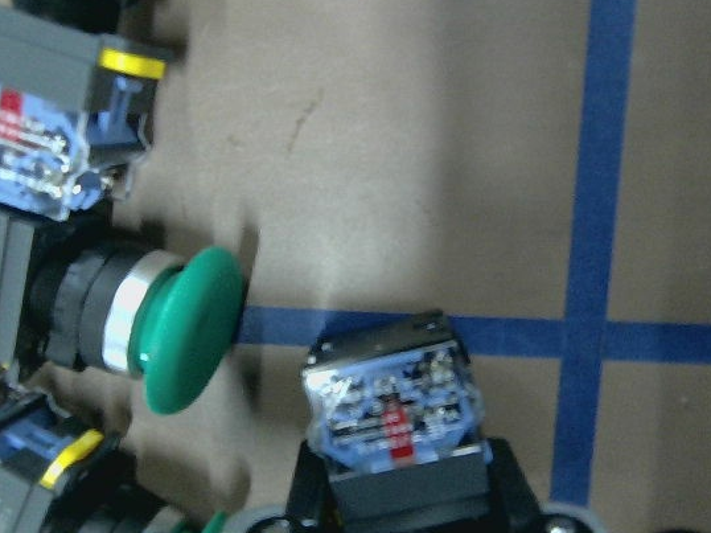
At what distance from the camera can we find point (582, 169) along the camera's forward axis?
142 mm

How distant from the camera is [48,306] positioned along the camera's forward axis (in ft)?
0.433

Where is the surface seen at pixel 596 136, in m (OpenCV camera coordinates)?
(0.056, -0.030, 0.140)

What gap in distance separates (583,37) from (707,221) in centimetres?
5.2

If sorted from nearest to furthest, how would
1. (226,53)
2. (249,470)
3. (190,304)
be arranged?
(190,304), (226,53), (249,470)

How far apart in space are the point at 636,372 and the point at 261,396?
94 millimetres

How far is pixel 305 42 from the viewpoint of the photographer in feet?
0.468

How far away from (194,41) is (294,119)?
0.099ft

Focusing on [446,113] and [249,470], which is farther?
[249,470]

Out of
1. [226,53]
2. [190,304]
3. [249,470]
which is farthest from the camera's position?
[249,470]

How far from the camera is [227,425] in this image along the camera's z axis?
16.3cm

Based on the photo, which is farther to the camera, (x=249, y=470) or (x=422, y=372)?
(x=249, y=470)

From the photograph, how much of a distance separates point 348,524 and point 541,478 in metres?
0.054

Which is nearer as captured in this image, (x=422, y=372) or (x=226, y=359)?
(x=422, y=372)

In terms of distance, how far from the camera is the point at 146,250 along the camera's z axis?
0.447 ft

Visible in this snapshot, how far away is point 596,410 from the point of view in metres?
0.152

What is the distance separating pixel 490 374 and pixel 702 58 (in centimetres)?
8.8

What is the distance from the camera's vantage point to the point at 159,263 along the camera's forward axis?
132 mm

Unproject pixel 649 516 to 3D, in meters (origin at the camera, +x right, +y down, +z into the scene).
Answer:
(0.075, 0.064, 0.156)

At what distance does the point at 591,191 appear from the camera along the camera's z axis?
0.142 m

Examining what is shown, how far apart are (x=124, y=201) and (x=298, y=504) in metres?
0.084

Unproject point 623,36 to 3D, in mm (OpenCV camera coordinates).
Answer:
(60, -52, 135)

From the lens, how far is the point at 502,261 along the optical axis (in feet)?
0.484
